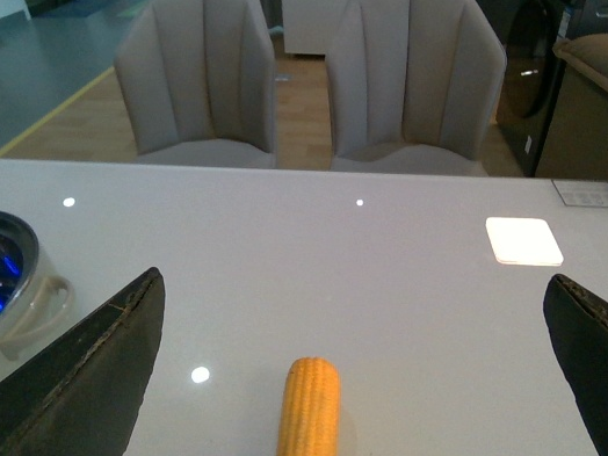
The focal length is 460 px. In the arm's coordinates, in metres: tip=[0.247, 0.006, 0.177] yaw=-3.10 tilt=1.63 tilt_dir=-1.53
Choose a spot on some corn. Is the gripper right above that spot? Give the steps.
Corn: pixel (310, 405)
Going straight down, the gripper lands: below the picture
Offset right in the picture: about -0.022 m
Offset up in the picture: about 0.177 m
Picture right, in the arm's axes = (cos(yaw), sin(yaw)) = (cos(-3.10), sin(-3.10)) = (-0.999, -0.042)
Picture up, in the arm's axes = (-sin(yaw), cos(yaw)) = (0.042, -0.999)
Move = offset right * picture right + offset up * picture up = -0.022 * (-0.999, -0.042) + 0.177 * (0.042, -0.999) = (0.029, -0.176) m
New position = tip + move = (0.247, 0.006) + (0.029, -0.176) = (0.276, -0.170) m
Distance to move = sqrt(0.029^2 + (-0.176)^2) = 0.178 m
Lined up (within 0.02 m)? 0.178 >= 0.02, so no
